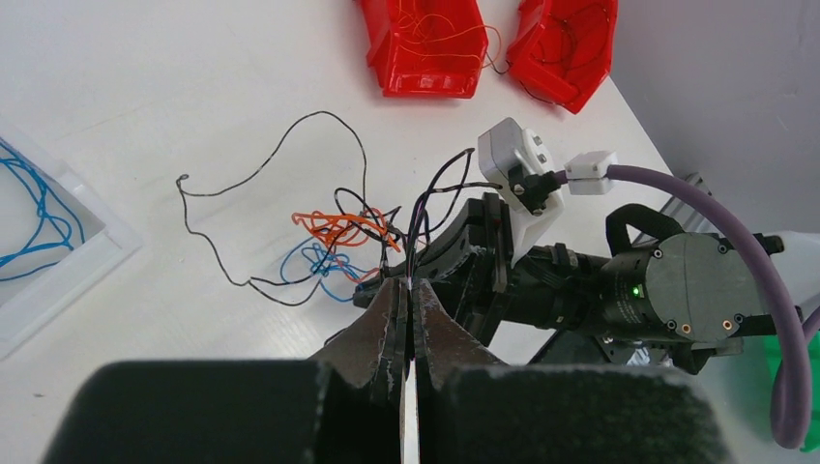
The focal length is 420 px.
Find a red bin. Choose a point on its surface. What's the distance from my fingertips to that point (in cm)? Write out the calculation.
Where the fingertips would meet: pixel (411, 288), depth ≈ 14.9 cm
Red bin: pixel (559, 52), depth ≈ 62.7 cm
Ahead = object depth - fingertip depth = 62.7 - 14.9 = 47.8 cm
Right of the fingertips ≈ 21.8 cm
Down from the fingertips ≈ -29.5 cm
Total distance = √(ahead² + right² + down²) = √(47.8² + 21.8² + (-29.5)²) = 60.3 cm
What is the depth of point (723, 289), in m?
0.220
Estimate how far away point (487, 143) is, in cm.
23.9
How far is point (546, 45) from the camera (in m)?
0.617
